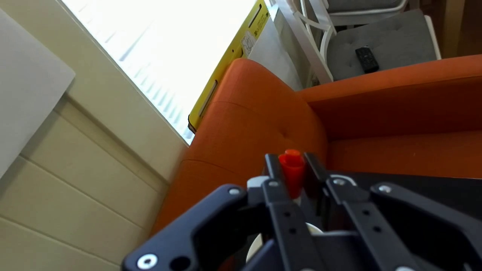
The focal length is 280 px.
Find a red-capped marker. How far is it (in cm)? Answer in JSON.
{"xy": [292, 161], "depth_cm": 16.2}
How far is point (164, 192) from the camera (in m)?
0.63
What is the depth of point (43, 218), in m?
0.42
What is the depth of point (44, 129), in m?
0.42
